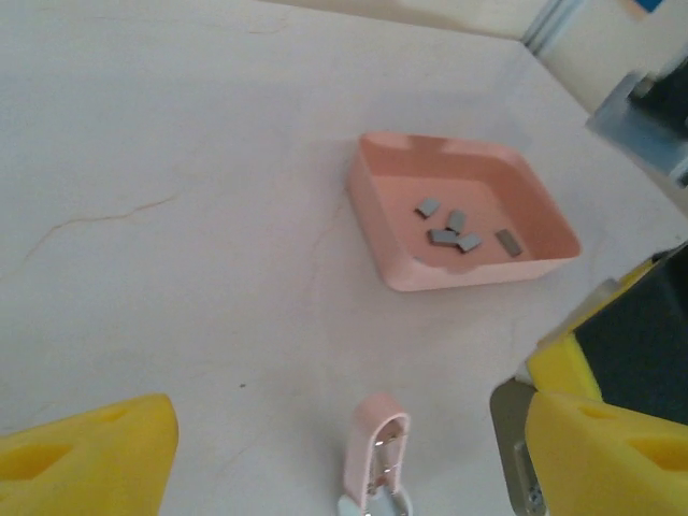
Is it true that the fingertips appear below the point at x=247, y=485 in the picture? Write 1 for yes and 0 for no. 0.
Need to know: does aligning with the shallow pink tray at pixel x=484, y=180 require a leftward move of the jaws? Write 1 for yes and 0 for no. 0
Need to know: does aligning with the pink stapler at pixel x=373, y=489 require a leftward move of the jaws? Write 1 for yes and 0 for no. 0
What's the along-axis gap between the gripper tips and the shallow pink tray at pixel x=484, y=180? Around 34.5 cm forward.
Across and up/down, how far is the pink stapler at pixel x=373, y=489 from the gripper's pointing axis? Go 1.2 cm right and 11.6 cm down.
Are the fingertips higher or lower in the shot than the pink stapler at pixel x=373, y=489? The fingertips are higher in the shot.
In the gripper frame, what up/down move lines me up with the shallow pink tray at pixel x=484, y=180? Move the gripper 4.1 cm down.
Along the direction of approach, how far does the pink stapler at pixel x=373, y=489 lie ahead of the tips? 6.4 cm more.
